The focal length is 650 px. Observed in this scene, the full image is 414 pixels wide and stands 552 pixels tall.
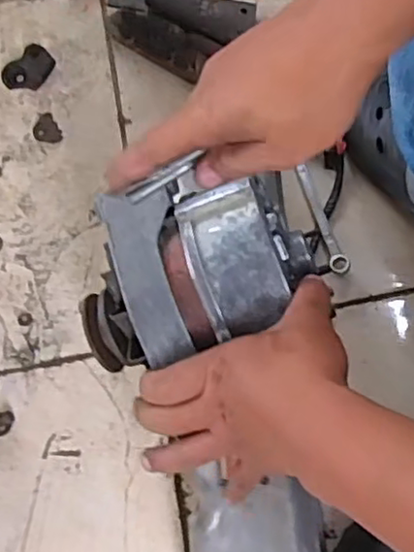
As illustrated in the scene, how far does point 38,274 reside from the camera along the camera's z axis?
65.8 cm

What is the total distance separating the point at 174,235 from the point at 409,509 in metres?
0.23

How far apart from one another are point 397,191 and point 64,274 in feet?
1.09

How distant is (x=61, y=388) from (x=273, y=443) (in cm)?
33.8

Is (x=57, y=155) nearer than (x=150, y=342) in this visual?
No

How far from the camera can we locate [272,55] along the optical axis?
0.955 feet

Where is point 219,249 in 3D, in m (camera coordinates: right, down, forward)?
(0.008, -0.017, 0.413)

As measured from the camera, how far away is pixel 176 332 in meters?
0.42

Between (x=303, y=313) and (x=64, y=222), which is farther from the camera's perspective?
(x=64, y=222)

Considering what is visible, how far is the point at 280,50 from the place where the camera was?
0.29 meters

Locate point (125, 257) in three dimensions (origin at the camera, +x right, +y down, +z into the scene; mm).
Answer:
(-53, -13, 427)

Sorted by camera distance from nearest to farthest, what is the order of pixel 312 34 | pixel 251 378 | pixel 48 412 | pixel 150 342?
pixel 312 34 → pixel 251 378 → pixel 150 342 → pixel 48 412

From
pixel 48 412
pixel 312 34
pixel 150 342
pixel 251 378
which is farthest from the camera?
pixel 48 412

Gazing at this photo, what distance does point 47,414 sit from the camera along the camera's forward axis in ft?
2.09

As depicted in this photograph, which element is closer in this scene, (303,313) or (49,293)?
(303,313)

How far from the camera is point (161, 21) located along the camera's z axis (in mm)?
650

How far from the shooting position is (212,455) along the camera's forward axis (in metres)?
0.40

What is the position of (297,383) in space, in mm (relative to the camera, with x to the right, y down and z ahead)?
(47, 55, 339)

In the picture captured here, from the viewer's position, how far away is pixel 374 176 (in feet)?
2.03

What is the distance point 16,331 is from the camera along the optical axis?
650 mm

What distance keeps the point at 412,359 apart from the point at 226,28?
0.37 meters

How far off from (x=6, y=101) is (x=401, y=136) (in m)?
0.42

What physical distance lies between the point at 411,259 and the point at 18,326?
1.273 feet
